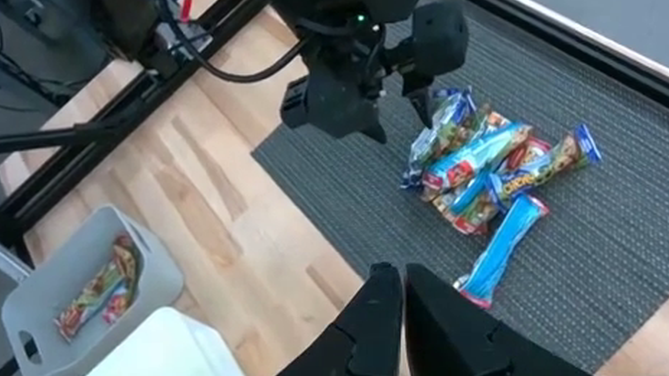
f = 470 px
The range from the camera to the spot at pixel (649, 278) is 41.3 cm.
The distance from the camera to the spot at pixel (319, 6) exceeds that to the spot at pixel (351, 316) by 27.1 cm.
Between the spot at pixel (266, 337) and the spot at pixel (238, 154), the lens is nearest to the spot at pixel (266, 337).
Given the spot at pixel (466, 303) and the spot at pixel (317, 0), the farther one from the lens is the spot at pixel (317, 0).
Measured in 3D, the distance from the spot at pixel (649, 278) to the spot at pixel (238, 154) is 52.1 cm.
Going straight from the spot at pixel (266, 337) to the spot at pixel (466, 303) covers 49.8 cm.
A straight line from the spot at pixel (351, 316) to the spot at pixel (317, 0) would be 31.0 cm long.
